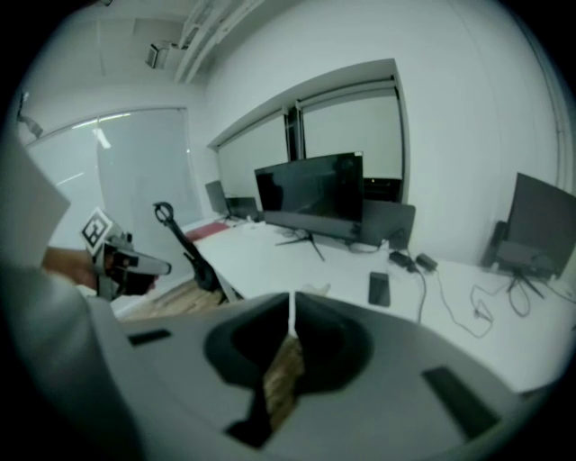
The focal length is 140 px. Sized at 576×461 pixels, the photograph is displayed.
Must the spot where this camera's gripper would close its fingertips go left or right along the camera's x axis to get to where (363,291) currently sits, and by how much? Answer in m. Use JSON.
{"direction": "right", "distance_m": 0.270}

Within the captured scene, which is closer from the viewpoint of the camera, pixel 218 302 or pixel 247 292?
pixel 247 292

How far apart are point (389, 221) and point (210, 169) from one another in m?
2.212

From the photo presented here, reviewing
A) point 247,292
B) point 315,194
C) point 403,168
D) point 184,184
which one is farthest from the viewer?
point 184,184

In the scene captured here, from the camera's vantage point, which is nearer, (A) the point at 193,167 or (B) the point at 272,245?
(B) the point at 272,245

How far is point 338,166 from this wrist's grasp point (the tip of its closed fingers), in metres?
0.499

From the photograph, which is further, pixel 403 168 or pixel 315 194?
pixel 403 168

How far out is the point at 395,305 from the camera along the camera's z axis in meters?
0.338

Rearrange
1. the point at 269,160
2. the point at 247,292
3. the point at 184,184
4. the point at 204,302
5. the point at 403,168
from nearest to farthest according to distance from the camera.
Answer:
1. the point at 247,292
2. the point at 403,168
3. the point at 269,160
4. the point at 204,302
5. the point at 184,184

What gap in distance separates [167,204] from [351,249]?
1.274m

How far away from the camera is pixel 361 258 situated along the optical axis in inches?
23.69

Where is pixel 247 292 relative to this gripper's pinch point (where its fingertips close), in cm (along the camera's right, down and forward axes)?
(-16.6, 20.4, 38.6)

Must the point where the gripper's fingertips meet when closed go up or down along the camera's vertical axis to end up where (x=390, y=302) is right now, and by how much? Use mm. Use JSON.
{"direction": "down", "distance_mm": 193}

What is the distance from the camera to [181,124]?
1299mm

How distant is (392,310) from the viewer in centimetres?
32.8

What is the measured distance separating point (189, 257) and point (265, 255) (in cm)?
76.1

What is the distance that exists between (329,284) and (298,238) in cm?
43.5

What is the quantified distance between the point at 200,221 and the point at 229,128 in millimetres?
1256

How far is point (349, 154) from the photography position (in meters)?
0.427

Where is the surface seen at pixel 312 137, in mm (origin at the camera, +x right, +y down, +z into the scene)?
(172, -701, 930)

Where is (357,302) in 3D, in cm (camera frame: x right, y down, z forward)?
(22.4, 25.2, 38.9)

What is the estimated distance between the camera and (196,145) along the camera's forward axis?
152.6cm

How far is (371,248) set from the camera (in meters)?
0.670

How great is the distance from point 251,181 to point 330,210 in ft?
3.831

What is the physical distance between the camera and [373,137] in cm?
68.9

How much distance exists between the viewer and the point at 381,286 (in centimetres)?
41.5

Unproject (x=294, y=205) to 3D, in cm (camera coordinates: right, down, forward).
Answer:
(2.2, -11.3, 69.3)
